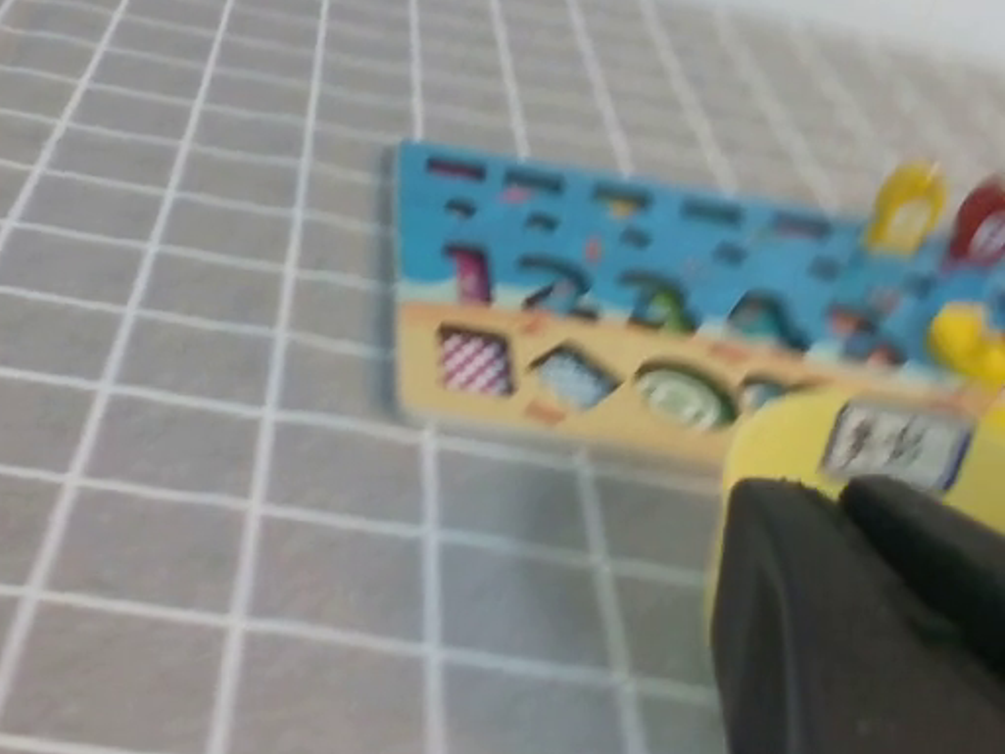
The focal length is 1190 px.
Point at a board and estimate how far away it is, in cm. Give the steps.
Position in the image: (594, 306)
Opposite edges: (396, 275), (939, 367)
Size in the image = sqrt((939 - 396)^2 + (367 - 275)^2) = 551 px
True size: about 18.8 cm
Depth = focal length * true size / size in the image = 1190 * 18.8 / 551 = 40.6 cm
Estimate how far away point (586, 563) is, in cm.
31.3
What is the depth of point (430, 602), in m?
0.29
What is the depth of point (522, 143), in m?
0.50
